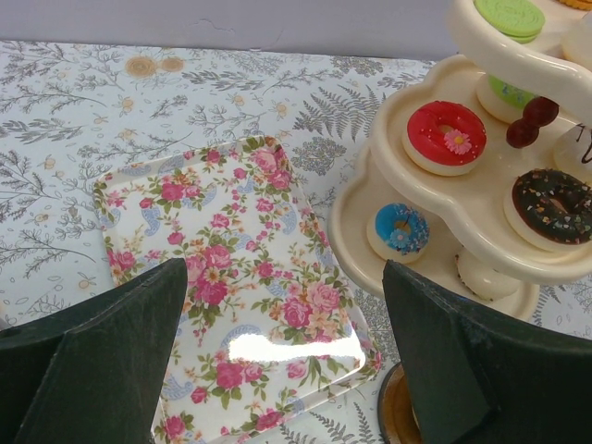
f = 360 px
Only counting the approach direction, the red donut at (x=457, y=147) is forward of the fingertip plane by 14 cm.
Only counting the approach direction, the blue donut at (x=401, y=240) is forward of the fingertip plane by 15 cm.
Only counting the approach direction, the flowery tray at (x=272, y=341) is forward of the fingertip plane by 6 cm.
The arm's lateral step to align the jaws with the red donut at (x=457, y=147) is 13 cm right.
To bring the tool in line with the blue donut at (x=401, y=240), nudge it right.
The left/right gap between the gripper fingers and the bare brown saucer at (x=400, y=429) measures 10 cm right.
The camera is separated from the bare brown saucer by 32 cm.
